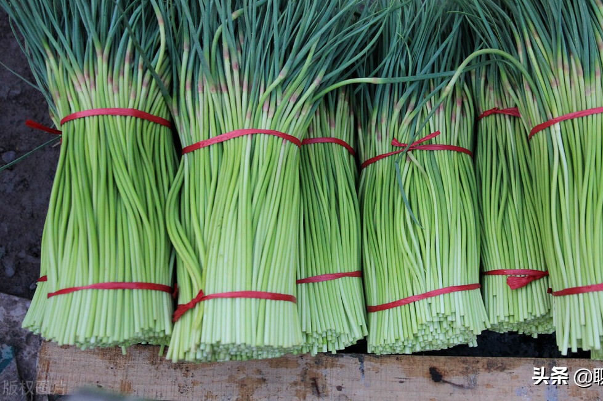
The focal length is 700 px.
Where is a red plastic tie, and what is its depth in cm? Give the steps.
Location: (101, 113)
Edge pixels: (26, 122), (167, 120)
Size in the image = sqrt((167 - 26)^2 + (122 - 120)^2) = 141 px
Physical size ≈ 14.0 cm
Distance = focal length * physical size / size in the image = 700 * 14.0 / 141 = 69.5 cm
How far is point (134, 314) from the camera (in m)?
0.649
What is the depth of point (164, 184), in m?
0.708
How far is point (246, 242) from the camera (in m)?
0.653
